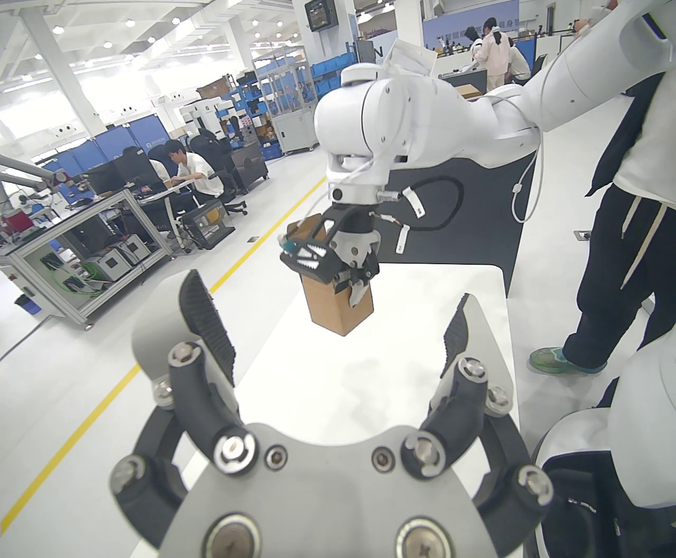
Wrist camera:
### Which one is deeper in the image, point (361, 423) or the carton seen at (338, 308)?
Farther: point (361, 423)

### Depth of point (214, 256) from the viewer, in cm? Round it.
I'd say 282 cm.

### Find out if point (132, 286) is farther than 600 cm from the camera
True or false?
False.

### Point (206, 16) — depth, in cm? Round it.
Looks like 576 cm.

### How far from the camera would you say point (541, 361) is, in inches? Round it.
Close to 42 in.

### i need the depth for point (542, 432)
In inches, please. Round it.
The camera is 36 in from point (542, 432).

